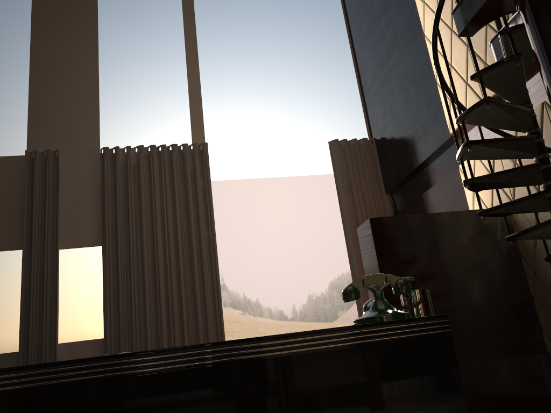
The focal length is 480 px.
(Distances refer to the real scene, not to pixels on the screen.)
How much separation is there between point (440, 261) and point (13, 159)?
16.5 feet

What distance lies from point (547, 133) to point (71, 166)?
5.11 metres

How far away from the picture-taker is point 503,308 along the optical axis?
12.1 feet

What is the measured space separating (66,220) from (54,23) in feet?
9.29

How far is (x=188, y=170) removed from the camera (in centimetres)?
601

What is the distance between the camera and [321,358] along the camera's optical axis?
110 centimetres

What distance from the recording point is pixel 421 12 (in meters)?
5.09

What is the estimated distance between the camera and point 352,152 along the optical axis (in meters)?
6.53

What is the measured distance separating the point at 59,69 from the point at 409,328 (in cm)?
639

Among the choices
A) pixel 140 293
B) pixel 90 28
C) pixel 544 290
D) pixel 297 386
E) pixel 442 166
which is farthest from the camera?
pixel 90 28

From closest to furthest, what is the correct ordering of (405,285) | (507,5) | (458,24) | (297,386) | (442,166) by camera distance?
1. (297,386)
2. (405,285)
3. (507,5)
4. (458,24)
5. (442,166)

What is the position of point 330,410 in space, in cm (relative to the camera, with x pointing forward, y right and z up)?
(107, 12, -45)

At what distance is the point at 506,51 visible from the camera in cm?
275

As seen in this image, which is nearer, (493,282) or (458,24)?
(458,24)

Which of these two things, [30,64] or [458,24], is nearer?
[458,24]

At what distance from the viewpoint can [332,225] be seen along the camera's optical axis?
6.89m

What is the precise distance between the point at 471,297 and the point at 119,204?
158 inches

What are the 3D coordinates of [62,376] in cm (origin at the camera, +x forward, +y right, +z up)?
(100, -45, -36)

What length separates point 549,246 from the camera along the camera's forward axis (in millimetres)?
3530

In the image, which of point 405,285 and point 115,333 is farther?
point 115,333

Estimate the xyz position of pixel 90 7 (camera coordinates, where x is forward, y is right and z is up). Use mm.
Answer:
(6659, -2587, 2775)

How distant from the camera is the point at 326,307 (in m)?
6.49

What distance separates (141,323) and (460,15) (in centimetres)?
442
